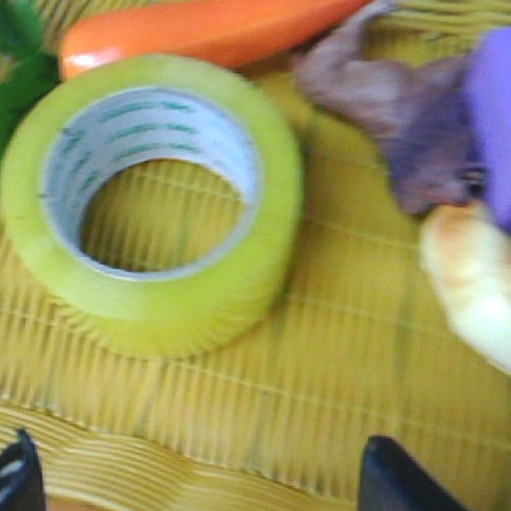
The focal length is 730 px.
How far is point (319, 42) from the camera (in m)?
0.323
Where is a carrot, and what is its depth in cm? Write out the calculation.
Position in the image: (238, 29)
Opposite edges: (60, 59), (362, 5)
Span in pixels = sqrt((362 - 60)^2 + (59 - 5)^2) = 307 px
True span ≈ 13.2 cm
Depth = focal length * true span / span in pixels = 730 * 13.2 / 307 = 31.4 cm
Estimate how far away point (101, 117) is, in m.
0.294
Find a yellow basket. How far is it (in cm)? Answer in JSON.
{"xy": [205, 469], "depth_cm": 27.0}
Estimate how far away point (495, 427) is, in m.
0.277
